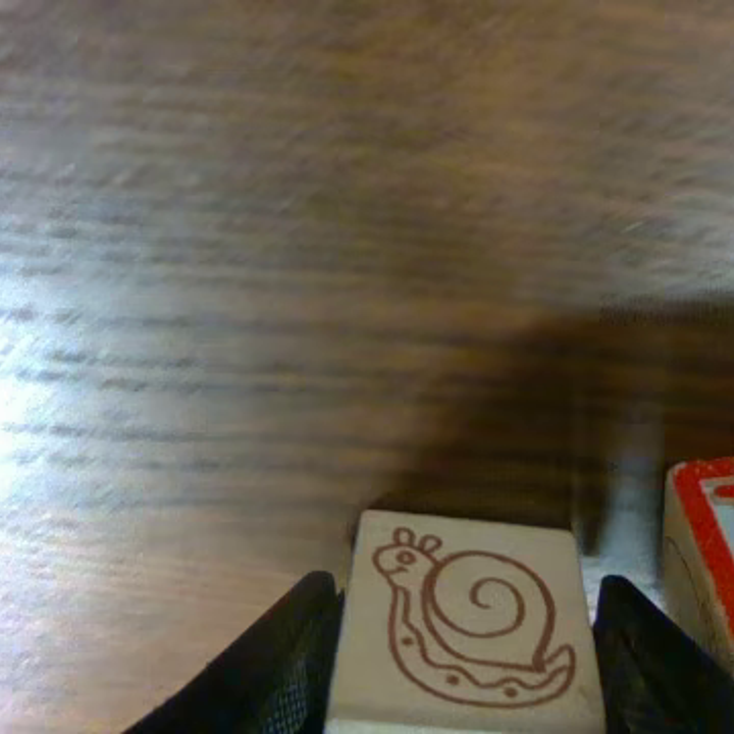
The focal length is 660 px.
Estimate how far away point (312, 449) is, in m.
0.088
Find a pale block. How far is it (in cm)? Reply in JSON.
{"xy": [465, 651], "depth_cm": 7.6}
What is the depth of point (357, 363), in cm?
8.1
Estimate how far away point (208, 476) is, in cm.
9.1
